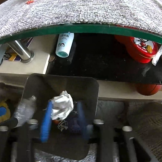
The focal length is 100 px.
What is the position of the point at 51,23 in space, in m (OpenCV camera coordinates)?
(-0.029, -0.061, 0.086)

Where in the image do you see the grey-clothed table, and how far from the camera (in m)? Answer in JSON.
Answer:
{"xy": [95, 10], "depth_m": 0.089}

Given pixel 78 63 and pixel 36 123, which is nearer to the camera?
pixel 36 123

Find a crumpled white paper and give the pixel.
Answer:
(63, 106)

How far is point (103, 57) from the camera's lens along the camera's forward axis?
0.270 m

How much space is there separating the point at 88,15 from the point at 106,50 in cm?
20.5

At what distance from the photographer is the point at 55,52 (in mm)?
286

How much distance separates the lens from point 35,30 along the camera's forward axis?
9.1 centimetres

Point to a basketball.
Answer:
(148, 89)

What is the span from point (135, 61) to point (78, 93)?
0.638 ft

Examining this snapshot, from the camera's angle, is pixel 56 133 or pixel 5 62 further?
pixel 5 62

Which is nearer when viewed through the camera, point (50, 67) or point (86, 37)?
point (50, 67)

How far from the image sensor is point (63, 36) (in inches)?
10.20

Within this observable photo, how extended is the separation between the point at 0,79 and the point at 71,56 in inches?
15.96

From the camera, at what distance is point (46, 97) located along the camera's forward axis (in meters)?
0.220

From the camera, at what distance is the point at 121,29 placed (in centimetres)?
8.0

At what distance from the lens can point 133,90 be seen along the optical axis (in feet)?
1.196

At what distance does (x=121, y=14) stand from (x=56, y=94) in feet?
0.665

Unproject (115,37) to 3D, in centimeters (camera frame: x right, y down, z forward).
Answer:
(12.1, -14.2, 28.6)

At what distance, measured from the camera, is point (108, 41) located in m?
0.290
